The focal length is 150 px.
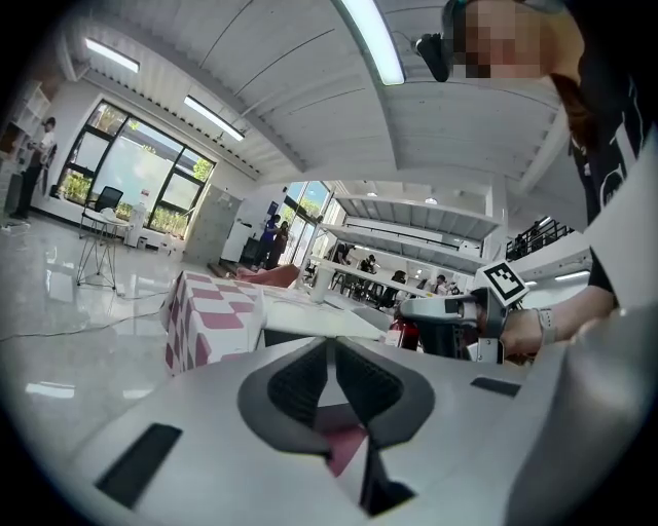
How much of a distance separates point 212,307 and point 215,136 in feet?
14.794

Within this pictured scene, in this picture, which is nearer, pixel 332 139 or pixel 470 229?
pixel 470 229

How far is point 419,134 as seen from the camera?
4.908 feet

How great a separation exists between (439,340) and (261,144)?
3.991 m

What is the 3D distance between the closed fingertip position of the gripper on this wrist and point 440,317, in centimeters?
14.7

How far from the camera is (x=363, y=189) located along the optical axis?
7.215 meters

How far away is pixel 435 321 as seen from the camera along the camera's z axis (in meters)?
0.172

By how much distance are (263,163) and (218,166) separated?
4.047ft

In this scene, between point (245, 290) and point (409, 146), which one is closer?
point (245, 290)

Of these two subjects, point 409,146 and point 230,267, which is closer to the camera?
point 409,146

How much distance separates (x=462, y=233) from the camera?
157.2cm

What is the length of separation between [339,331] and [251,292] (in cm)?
41.0

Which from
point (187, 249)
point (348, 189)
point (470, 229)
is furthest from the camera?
point (348, 189)

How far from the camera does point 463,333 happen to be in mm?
177

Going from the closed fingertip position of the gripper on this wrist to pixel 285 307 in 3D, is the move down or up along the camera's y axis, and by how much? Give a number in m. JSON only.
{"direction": "down", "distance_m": 0.038}

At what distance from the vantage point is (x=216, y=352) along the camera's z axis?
0.184 metres

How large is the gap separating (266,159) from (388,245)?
11.731 ft

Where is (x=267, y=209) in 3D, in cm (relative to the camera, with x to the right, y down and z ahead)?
(-202.3, -176.1, 478.2)

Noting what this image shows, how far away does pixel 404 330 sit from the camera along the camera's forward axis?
0.194 m

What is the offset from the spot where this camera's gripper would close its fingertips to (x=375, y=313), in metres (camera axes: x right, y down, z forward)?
(0.271, 0.256, 0.775)

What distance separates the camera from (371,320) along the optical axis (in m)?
0.868

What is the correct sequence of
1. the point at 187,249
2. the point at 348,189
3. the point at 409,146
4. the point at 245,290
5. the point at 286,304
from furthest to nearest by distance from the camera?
the point at 348,189, the point at 187,249, the point at 409,146, the point at 245,290, the point at 286,304

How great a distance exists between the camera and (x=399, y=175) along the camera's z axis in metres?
2.162

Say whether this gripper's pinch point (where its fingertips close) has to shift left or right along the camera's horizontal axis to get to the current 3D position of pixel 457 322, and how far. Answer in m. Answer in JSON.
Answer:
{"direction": "right", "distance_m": 0.158}

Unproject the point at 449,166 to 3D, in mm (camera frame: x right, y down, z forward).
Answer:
(1792, -1423, 1751)

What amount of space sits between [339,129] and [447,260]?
231.7 cm

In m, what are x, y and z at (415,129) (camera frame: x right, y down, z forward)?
(1.102, -1.690, 1.466)
